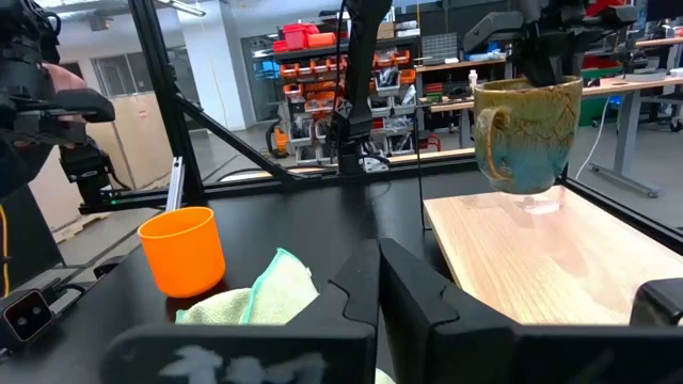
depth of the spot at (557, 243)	35.2 cm
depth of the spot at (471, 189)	64.6 cm
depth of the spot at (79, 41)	423.5 cm
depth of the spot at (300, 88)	223.4 cm
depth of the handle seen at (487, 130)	34.9 cm
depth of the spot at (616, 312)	25.7 cm
